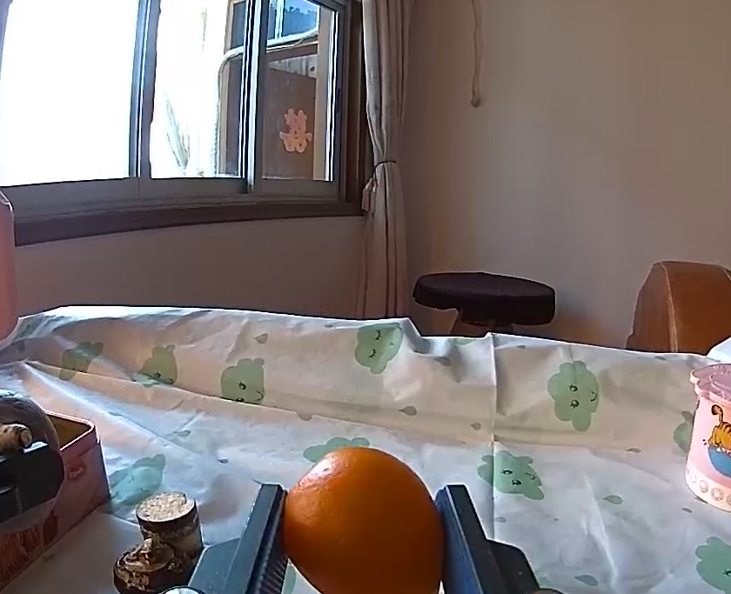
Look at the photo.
(1) How far is it from pixel (413, 510) over to pixel (165, 470), in meters? Reply in plain English.
Solution: roughly 0.3m
(2) In this picture, how far from the camera is pixel (510, 129), in meters? Reply in plain English.
Solution: 2.4m.
(3) Guess how far pixel (156, 131) is from the lens. Give it in meters. Reply in plain English.
Solution: About 1.6m from the camera.
(4) Along the viewing direction, how far away is pixel (207, 192), in meters? Reply in plain English.
Solution: It's roughly 1.8m from the lens.
